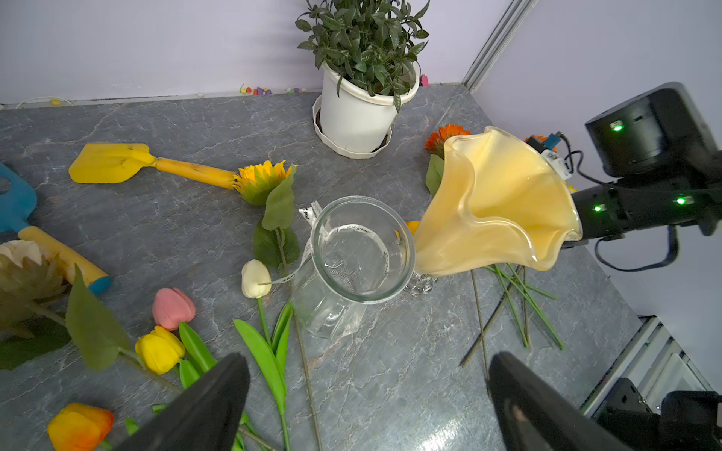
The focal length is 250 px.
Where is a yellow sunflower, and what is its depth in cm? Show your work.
Location: (257, 179)
Edge pixels: (243, 197), (271, 163)
Size in the image = √((271 - 243)² + (197 - 163)²) = 44 px
True size ≈ 6.2 cm
Depth = focal length · true size / size in the image = 250 · 6.2 / 44 = 35.2 cm
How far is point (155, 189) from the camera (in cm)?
36.0
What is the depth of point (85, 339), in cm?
22.1
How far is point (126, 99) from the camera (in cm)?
41.3
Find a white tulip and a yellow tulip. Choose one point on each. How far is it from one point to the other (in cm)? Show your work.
White tulip: pixel (254, 273), depth ≈ 31.8 cm
Yellow tulip: pixel (159, 348), depth ≈ 26.0 cm
Difference across the image ≈ 9.6 cm
Depth difference = 31.8 - 26.0 = 5.8 cm
Total distance = √(difference across the image² + depth difference²) = √(9.6² + 5.8²) = 11.2 cm
